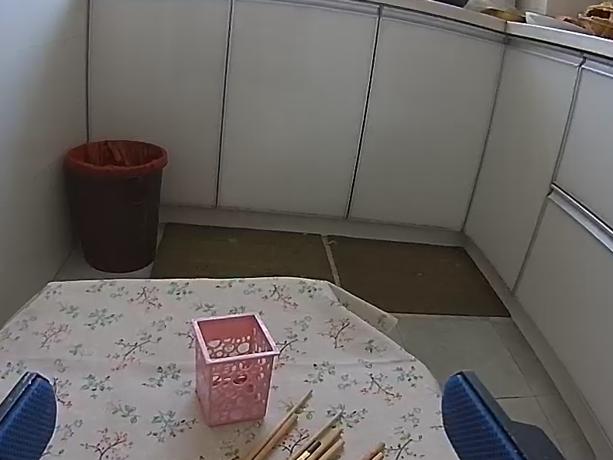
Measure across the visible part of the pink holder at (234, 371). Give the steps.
Real span ≈ 12.5 cm
Opposite edges: (234, 314), (239, 423)
Span in the image = √((239 - 234)² + (423 - 314)²) = 109 px
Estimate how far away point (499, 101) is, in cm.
125.0
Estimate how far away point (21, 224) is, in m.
0.969
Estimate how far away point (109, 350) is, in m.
0.605
